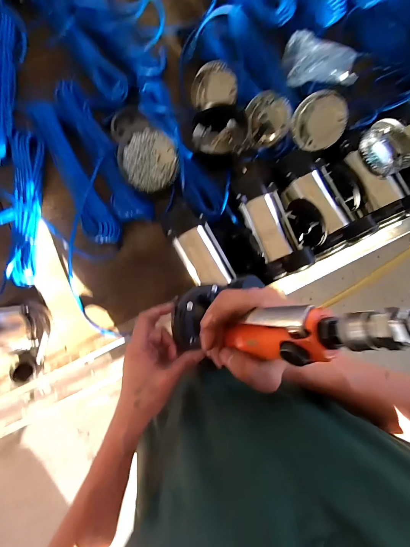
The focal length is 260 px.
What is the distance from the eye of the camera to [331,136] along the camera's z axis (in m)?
0.556

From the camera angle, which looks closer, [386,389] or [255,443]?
[255,443]

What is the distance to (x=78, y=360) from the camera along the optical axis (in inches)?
23.98

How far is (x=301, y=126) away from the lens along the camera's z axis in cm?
59.2

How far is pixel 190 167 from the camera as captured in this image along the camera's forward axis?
1.946 feet

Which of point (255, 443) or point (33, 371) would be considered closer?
point (255, 443)

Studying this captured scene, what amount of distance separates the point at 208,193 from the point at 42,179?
0.400m

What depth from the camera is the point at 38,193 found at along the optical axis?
61.3 cm

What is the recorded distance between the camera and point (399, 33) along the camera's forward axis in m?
0.620

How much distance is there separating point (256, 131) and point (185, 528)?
0.691m

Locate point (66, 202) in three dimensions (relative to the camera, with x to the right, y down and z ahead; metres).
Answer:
(-0.339, -0.173, 0.638)

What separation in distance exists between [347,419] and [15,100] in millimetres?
859

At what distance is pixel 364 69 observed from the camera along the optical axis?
24.34 inches

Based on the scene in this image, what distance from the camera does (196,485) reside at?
244mm

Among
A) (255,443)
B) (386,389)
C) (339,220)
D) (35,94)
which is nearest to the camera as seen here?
(255,443)

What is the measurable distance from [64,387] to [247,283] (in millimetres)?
485

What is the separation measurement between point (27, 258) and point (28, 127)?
1.004 feet

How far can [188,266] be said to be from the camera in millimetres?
540

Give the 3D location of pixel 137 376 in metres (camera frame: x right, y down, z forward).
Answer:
(-0.082, 0.126, 0.318)

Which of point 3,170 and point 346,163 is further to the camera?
point 3,170

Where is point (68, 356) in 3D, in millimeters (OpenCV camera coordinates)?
(-322, 198, 619)

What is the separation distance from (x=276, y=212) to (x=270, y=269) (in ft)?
0.410

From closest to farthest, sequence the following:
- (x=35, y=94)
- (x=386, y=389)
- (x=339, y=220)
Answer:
(x=386, y=389), (x=339, y=220), (x=35, y=94)
